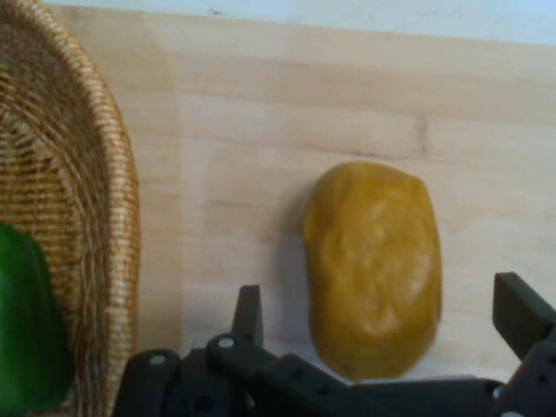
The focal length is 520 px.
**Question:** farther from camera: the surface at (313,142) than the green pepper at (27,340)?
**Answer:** Yes.

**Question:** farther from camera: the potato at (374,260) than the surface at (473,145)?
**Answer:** No.

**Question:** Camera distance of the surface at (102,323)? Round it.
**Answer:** About 23 cm.

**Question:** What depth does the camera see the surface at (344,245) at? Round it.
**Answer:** About 21 cm.

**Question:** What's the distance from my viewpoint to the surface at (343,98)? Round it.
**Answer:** About 28 cm.

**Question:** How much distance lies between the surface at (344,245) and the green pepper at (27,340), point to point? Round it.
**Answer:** About 13 cm.

